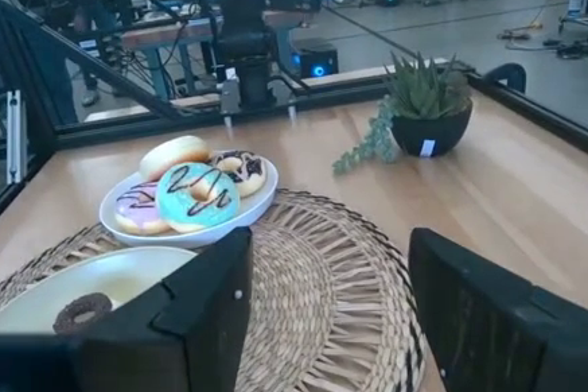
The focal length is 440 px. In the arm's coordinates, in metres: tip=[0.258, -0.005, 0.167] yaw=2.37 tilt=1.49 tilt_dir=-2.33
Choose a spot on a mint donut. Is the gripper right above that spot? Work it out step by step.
Mint donut: at (195, 197)
Spot straight below the gripper: below the image
Offset right in the image ≈ -0.120 m
Offset up in the image ≈ 0.289 m
Image right, in the arm's axes = (cos(yaw), sin(yaw)) = (cos(2.37), sin(2.37)) = (-0.717, 0.697)
Image up, in the arm's axes = (-sin(yaw), cos(yaw)) = (-0.697, -0.717)
Move = offset right * image right + offset up * image up = -0.120 * (-0.717, 0.697) + 0.289 * (-0.697, -0.717) = (-0.115, -0.291) m
New position = tip + move = (0.258, -0.005) + (-0.115, -0.291) = (0.143, -0.296) m
Distance to move = sqrt((-0.115)^2 + (-0.291)^2) = 0.313 m
Lined up (within 0.02 m)? 0.313 >= 0.02, so no
